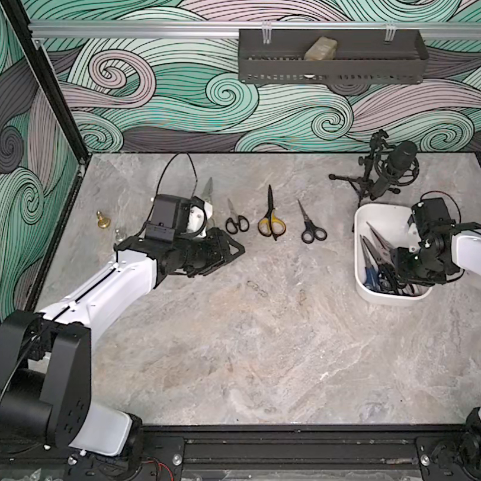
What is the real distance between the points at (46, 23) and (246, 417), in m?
0.933
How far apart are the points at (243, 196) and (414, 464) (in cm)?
68.2
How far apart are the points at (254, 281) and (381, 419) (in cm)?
37.1
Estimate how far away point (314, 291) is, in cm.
96.8
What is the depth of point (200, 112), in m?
1.180
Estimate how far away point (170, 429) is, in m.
0.792
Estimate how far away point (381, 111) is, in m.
1.181
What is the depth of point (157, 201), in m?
0.708
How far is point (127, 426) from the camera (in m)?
0.643
